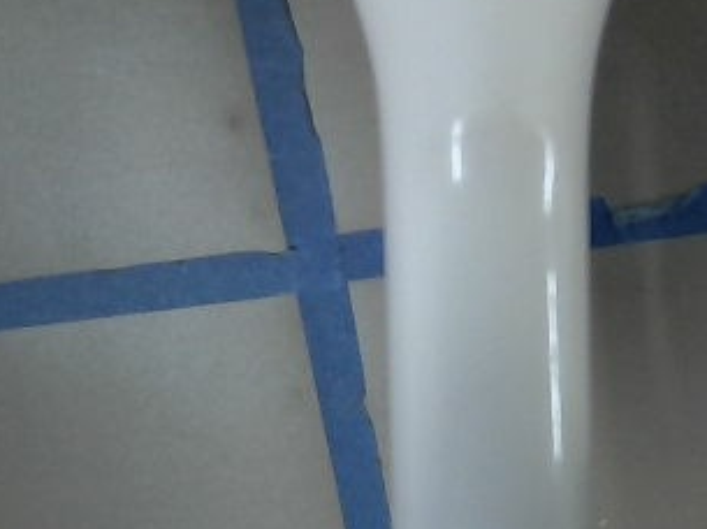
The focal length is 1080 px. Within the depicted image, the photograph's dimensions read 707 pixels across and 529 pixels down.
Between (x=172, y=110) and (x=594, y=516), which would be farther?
(x=594, y=516)

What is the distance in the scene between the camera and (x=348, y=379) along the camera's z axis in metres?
0.211

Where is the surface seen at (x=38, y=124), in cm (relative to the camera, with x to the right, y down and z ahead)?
(-5.6, -2.5, 19.2)

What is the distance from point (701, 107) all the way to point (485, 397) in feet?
0.301

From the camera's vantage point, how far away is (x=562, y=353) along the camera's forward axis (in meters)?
0.116

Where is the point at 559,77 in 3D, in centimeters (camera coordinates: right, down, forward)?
(2.2, -2.0, 11.3)

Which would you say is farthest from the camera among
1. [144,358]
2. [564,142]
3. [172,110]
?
[144,358]

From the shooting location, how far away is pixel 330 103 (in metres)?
0.187

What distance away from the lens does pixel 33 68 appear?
0.616 feet

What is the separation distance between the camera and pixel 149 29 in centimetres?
18.4

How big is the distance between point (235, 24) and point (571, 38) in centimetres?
8.3

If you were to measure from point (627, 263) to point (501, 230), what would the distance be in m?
0.090

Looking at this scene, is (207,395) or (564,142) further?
(207,395)

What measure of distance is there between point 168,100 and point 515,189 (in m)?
0.093

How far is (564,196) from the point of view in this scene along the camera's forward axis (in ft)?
0.376

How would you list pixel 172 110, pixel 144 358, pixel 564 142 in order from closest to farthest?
pixel 564 142, pixel 172 110, pixel 144 358

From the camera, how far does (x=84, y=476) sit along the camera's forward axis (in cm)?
22.3

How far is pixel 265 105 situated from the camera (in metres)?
0.188

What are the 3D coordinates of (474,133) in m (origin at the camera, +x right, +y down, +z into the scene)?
(0.013, -0.014, 0.113)

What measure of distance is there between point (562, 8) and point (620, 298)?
98 millimetres

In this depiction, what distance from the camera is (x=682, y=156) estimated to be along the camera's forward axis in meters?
0.188

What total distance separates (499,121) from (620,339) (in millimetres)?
102
